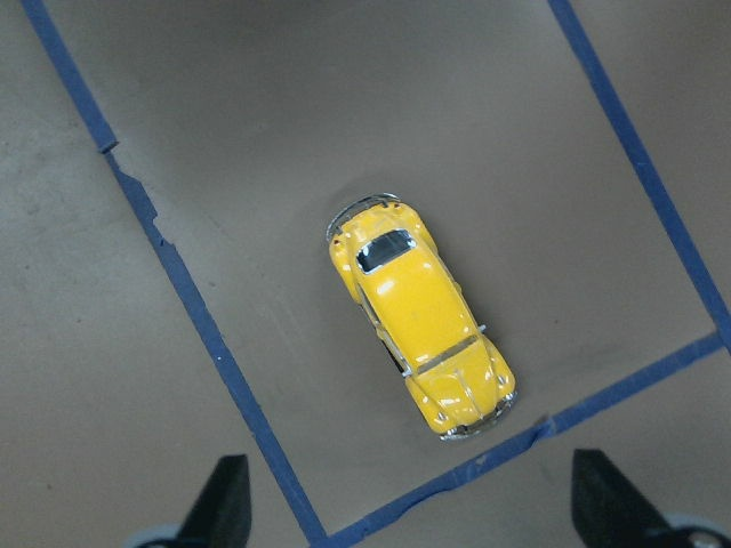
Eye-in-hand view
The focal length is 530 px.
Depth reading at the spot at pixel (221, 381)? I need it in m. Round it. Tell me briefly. It's roughly 0.27 m from the lens.
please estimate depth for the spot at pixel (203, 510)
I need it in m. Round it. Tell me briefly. Estimated at 0.12 m.
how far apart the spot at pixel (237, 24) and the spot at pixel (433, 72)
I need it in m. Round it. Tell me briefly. About 0.10 m apart.
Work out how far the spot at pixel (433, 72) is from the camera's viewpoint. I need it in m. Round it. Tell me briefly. It's 0.27 m away.
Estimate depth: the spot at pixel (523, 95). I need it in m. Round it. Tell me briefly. That's 0.27 m.
